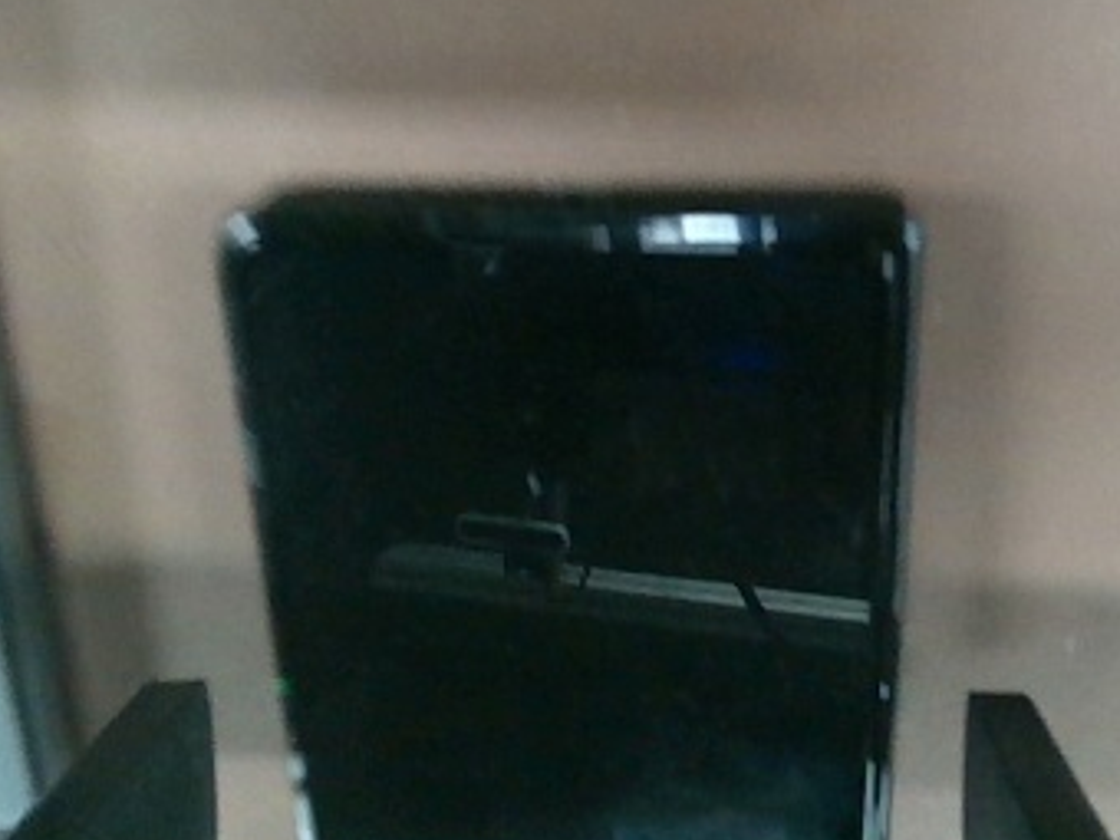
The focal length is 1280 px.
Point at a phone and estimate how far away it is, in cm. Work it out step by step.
Position in the image: (581, 439)
Edge pixels: (271, 616), (897, 616)
Size in pixels = 897 - 271 = 626 px
True size ≈ 7.1 cm
Distance = focal length × true size / size in pixels = 1280 × 7.1 / 626 = 14.5 cm
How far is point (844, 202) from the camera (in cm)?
13.0
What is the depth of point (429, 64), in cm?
13.0
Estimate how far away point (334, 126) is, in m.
0.133
